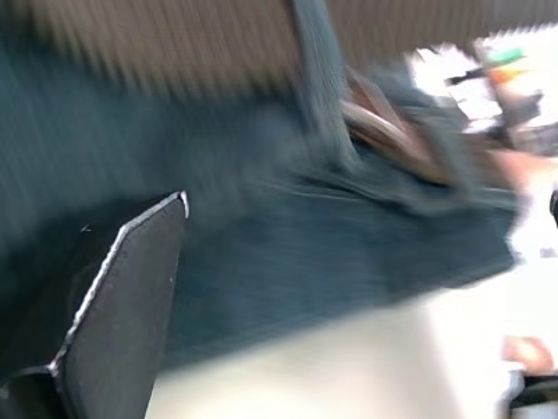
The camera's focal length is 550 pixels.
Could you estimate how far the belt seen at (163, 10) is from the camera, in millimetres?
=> 101
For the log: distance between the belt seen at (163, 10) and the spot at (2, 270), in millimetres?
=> 53
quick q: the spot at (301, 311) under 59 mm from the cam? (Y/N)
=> N.
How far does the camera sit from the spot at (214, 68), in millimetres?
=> 109
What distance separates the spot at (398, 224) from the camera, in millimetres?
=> 174
